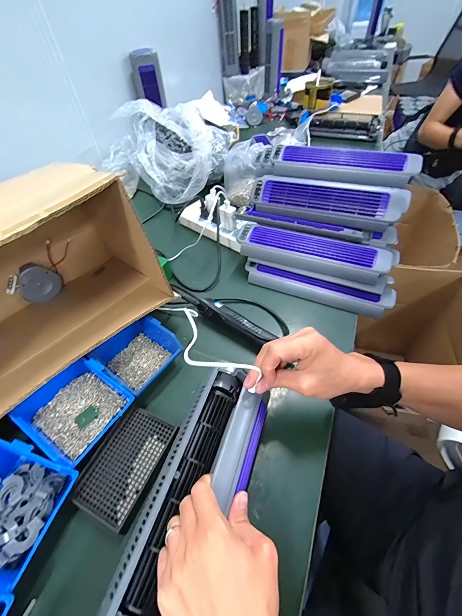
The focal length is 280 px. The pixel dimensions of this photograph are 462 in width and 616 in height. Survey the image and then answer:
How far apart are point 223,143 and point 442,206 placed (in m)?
1.084

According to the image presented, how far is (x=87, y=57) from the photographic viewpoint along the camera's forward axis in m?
1.640

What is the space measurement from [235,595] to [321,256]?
50.2cm

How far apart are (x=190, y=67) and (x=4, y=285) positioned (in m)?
1.962

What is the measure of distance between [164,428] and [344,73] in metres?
2.205

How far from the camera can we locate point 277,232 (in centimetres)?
59.3

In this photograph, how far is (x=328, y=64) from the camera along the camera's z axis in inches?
68.21

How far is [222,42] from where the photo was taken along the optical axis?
1304mm

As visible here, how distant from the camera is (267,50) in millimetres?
1369

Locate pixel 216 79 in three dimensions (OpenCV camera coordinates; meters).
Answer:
(-0.095, -1.503, 1.818)

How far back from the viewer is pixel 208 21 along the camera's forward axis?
1595 millimetres

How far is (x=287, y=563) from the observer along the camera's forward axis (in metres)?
0.319

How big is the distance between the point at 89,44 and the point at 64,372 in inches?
82.12

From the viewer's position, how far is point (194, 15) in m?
1.583

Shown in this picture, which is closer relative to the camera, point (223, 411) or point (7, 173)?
point (223, 411)

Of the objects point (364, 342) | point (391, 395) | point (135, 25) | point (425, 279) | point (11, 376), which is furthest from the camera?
point (135, 25)

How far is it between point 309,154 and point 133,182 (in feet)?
1.973

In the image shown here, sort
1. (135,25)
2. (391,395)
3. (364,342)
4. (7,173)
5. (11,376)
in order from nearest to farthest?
(391,395)
(11,376)
(7,173)
(364,342)
(135,25)

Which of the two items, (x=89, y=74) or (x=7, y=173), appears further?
(x=89, y=74)

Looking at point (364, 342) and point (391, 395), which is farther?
point (364, 342)

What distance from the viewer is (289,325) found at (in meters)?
0.538

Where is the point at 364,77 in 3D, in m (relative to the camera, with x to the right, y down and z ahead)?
(0.793, -1.366, 1.639)

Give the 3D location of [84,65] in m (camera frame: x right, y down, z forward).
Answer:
(-0.880, -1.460, 1.664)
